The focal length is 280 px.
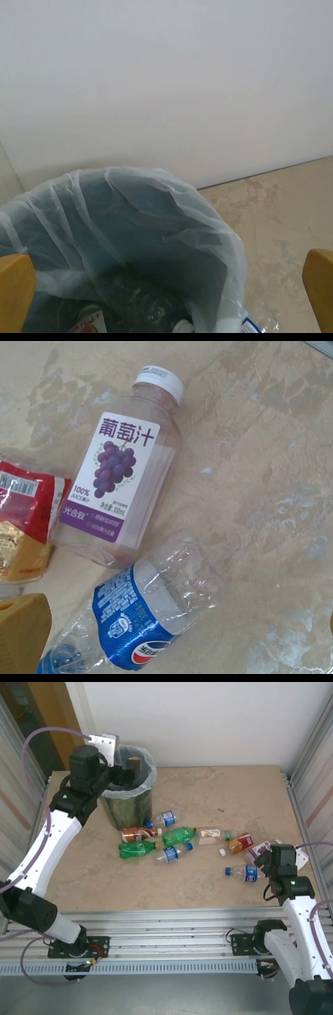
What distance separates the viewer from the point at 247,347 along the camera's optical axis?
0.816 feet

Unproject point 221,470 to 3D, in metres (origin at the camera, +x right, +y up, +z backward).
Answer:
(0.046, 0.031, -0.231)

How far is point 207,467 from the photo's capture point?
236 mm

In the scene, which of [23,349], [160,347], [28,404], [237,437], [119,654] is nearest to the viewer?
[119,654]

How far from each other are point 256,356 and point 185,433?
0.094 m

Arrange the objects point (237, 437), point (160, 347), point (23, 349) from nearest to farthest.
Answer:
1. point (237, 437)
2. point (160, 347)
3. point (23, 349)

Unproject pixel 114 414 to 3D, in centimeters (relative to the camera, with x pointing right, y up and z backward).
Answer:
(-4.0, 7.2, -22.2)

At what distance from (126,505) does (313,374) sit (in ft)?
0.610

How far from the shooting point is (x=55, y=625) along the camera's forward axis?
0.247m

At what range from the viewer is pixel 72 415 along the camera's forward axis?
11.49 inches

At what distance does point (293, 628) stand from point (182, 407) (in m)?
0.200

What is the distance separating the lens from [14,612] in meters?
0.081

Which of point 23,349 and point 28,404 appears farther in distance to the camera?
point 23,349

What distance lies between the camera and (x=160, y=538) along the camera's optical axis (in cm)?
23.5

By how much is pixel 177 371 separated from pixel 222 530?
0.156 m

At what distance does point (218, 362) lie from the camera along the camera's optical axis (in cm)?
25.4

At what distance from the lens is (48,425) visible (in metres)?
0.298

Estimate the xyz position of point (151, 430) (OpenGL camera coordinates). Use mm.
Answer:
(-11, 57, -210)

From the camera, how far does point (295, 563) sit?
0.652 ft

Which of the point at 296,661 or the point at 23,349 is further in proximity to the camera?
the point at 23,349

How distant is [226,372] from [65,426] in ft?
0.538

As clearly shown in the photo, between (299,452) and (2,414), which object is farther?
(2,414)

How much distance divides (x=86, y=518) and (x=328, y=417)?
0.662ft
